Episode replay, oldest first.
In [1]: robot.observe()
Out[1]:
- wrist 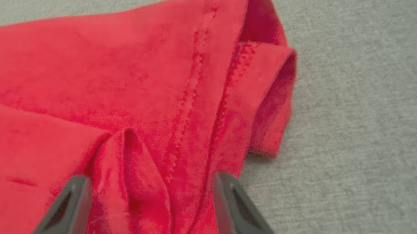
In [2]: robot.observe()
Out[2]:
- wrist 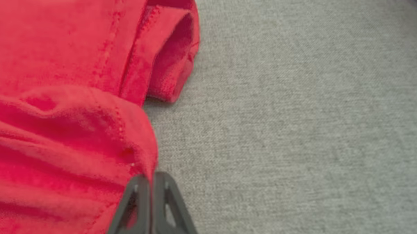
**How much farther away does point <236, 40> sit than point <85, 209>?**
Depth-wise, point <236, 40> exceeds point <85, 209> by 7.8cm.

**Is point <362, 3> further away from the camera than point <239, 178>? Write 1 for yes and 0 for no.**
1

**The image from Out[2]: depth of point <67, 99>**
The camera sees point <67, 99> at a depth of 12.4cm.

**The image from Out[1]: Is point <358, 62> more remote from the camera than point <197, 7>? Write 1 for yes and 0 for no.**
1

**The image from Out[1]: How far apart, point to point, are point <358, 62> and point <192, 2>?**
Straight-line distance, point <358, 62> to point <192, 2>: 7.9cm.

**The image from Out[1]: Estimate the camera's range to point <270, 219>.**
The depth of point <270, 219> is 11.8cm.

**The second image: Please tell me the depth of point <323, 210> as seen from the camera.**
Measured from the camera, point <323, 210> is 12.6cm away.

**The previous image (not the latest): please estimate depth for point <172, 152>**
The z-distance from the camera to point <172, 152> is 12.1cm.

